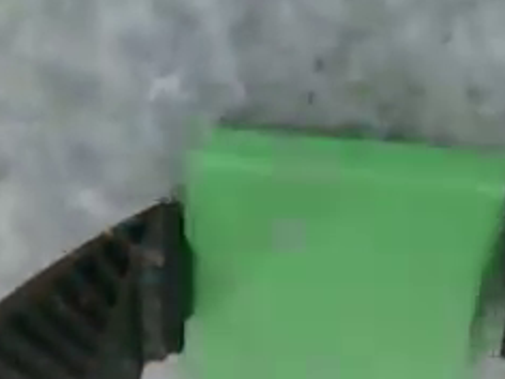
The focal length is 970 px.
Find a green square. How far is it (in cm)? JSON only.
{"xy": [345, 273], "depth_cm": 12.5}
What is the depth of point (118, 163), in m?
0.129
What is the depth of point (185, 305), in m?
0.130
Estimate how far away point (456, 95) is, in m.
0.119
